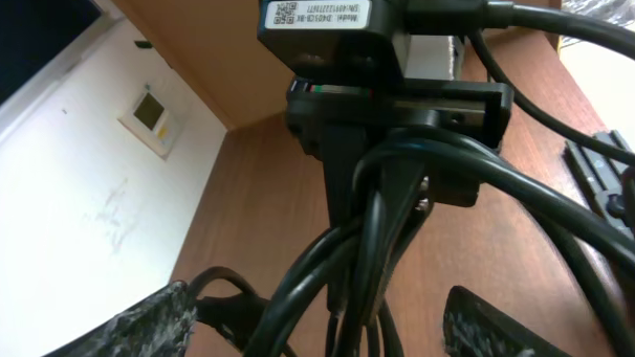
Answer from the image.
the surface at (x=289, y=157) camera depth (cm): 78.4
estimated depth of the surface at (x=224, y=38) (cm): 80.6
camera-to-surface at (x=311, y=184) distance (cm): 69.2
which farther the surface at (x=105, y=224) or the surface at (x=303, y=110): surface at (x=105, y=224)
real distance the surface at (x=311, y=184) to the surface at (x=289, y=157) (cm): 12.2
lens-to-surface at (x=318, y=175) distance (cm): 70.2
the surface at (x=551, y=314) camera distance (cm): 37.1
